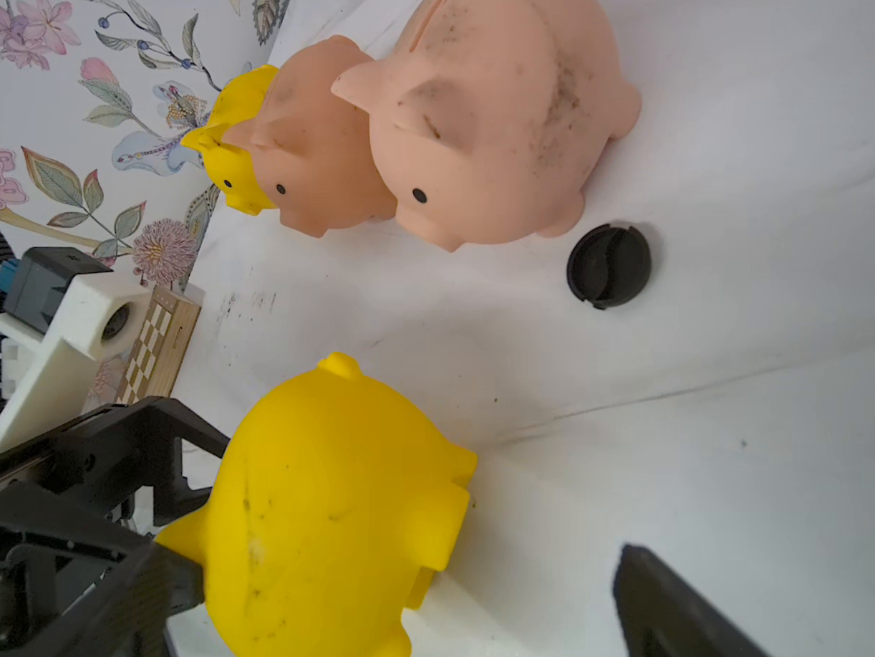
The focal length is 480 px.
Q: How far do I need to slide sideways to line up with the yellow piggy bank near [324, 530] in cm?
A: left by 2.1 cm
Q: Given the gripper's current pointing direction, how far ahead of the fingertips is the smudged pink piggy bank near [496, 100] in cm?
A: 12.6 cm
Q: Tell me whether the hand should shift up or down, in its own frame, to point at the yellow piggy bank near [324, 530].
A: down
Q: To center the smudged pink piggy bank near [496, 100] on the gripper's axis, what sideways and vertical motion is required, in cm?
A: right by 3.8 cm, then up by 7.2 cm
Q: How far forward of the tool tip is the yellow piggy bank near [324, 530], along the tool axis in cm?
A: 4.5 cm
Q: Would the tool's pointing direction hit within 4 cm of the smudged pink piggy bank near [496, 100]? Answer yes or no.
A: no
